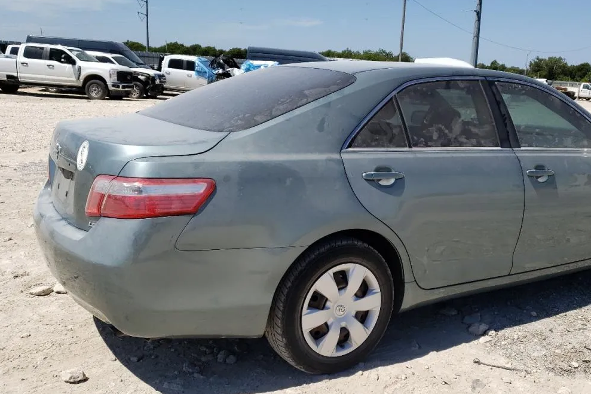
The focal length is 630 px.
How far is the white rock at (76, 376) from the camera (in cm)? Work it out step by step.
Opposite edges: (61, 379), (88, 376)
Real size ~ 13.3 cm
Apparent size = sqrt((88 - 61)**2 + (379 - 376)**2) = 27 px
Distance = focal length * real size / apparent size = 630 * 13.3 / 27 = 310.3 cm
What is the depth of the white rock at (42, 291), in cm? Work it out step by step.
Opposite edges: (28, 292), (53, 289)
Real size ~ 16.6 cm
Apparent size = sqrt((53 - 28)**2 + (292 - 289)**2) = 25 px
Distance = focal length * real size / apparent size = 630 * 16.6 / 25 = 418.3 cm
